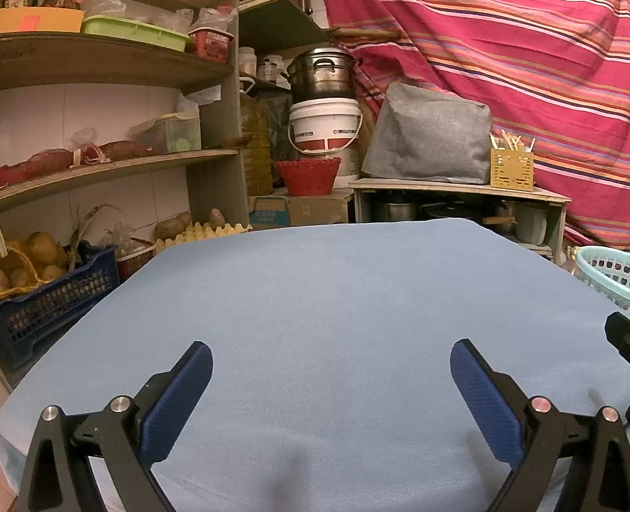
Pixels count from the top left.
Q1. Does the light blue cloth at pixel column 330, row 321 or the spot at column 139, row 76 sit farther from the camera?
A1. spot at column 139, row 76

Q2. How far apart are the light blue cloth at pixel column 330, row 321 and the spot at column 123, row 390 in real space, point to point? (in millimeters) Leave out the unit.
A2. 213

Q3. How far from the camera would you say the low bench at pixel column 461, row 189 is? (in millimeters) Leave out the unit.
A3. 791

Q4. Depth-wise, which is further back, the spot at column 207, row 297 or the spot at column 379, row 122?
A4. spot at column 379, row 122

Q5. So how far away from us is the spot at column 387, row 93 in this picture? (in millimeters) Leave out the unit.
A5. 939

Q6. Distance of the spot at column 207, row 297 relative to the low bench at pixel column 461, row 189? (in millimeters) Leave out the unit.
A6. 772

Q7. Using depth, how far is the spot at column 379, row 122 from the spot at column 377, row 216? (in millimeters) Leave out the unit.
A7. 377

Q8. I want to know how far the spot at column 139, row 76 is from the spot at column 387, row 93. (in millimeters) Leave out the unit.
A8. 858

